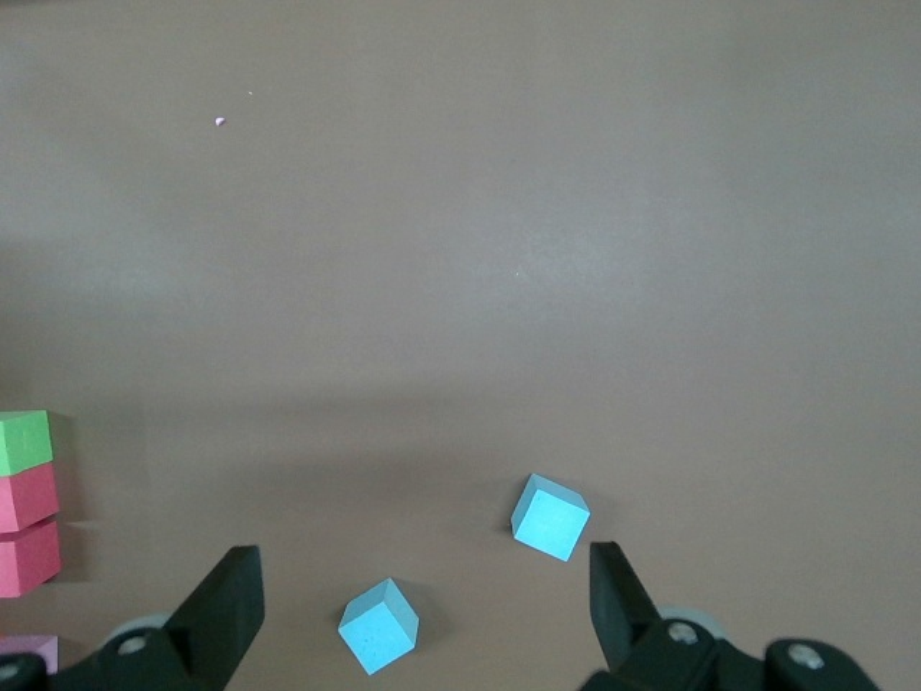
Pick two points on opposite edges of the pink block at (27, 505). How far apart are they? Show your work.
Real size ≈ 5.6 cm
Opposite edges: (18, 474), (33, 523)
Size in the image = sqrt((33 - 18)^2 + (523 - 474)^2) = 51 px
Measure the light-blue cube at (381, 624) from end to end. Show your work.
Real size ≈ 7.6 cm
Opposite edges: (348, 647), (409, 606)
Size in the image = sqrt((409 - 348)^2 + (647 - 606)^2) = 73 px
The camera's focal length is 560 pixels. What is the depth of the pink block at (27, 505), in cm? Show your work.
Distance from the camera = focal length * real size / size in the image = 560 * 5.6 / 51 = 61.5 cm
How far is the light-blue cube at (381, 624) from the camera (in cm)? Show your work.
Distance from the camera = focal length * real size / size in the image = 560 * 7.6 / 73 = 58.3 cm
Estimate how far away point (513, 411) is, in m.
0.628
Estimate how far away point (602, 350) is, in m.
0.622
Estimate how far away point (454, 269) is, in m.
0.620
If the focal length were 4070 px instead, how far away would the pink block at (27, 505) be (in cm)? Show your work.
Distance from the camera = focal length * real size / size in the image = 4070 * 5.6 / 51 = 446.9 cm
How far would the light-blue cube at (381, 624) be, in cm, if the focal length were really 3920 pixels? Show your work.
Distance from the camera = focal length * real size / size in the image = 3920 * 7.6 / 73 = 408.1 cm
